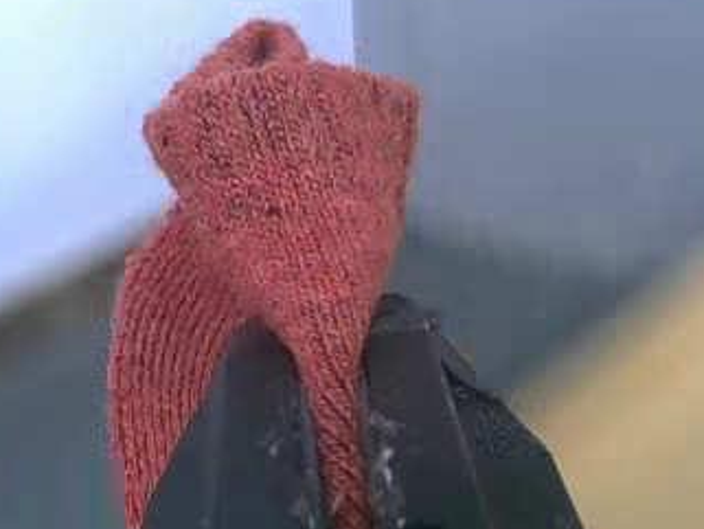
How much distance lies between the surface at (338, 391) and the surface at (354, 297), point to point? Report lengths in centimetres.
Estimated: 1.0 cm.
What's the camera depth reading for the surface at (316, 514)? Report lengths in centimetres.
It's about 6.2 cm away.
Compute the depth of the surface at (354, 297) in camera coordinates. Report lengths in centimetres.
Somewhere near 7.9 cm.
Is the surface at (277, 293) less than 16 cm from the camera?
Yep
